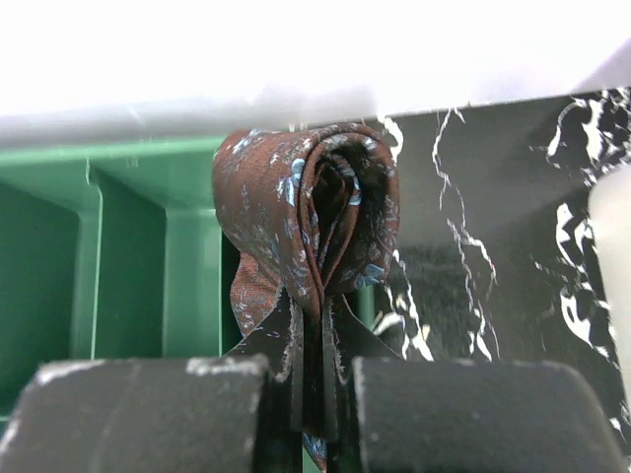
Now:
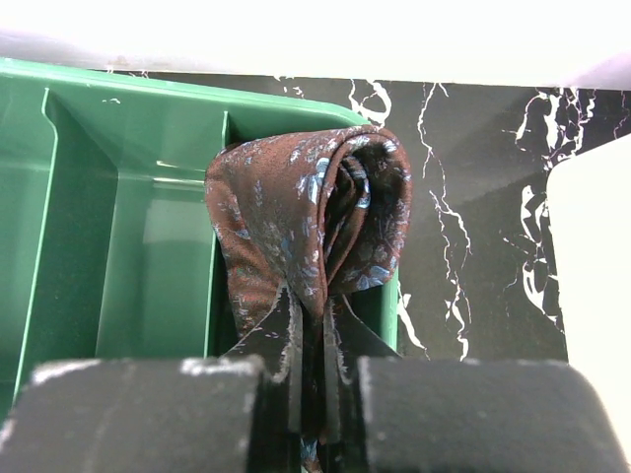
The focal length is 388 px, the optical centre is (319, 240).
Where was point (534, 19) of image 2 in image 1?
[527, 42]
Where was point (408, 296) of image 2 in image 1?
[427, 328]
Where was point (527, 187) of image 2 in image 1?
[563, 206]
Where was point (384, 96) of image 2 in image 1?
[395, 131]
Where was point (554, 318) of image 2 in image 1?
[604, 350]
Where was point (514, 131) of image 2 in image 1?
[544, 146]
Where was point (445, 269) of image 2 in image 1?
[467, 300]
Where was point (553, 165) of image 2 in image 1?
[597, 178]
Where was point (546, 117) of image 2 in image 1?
[586, 126]
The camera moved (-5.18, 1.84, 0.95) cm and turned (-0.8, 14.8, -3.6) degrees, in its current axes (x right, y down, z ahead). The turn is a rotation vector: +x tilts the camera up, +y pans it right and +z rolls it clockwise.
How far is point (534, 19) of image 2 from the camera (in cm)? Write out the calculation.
Match in image 1: (527, 42)
Lens distortion: small
Corrected for the turn = (527, 42) rotated by (0.8, -14.8, 3.6) degrees = (423, 64)
Disparity in x = 423 − 534 = -111 px
Pixels from centre = 423 − 319 = 104 px
Depth = (focal length × move right − pixels from centre × move ahead) ÷ disparity = (388 × (-5.18) − 104 × 0.95) ÷ (-111) = (-2009.84 − 98.8) ÷ (-111) = -2108.64 ÷ (-111) = 19.0 cm
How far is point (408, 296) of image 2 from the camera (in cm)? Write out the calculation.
Match in image 1: (427, 328)
Lens distortion: small
Corrected for the turn = (427, 328) rotated by (0.8, -14.8, 3.6) degrees = (319, 323)
Disparity in x = 319 − 408 = -89 px
Pixels from centre = 319 − 319 = 0 px
Depth = (focal length × move right − pixels from centre × move ahead) ÷ disparity = (388 × (-5.18) − 0 × 0.95) ÷ (-89) = (-2009.84 − 0) ÷ (-89) = -2009.84 ÷ (-89) = 22.6 cm
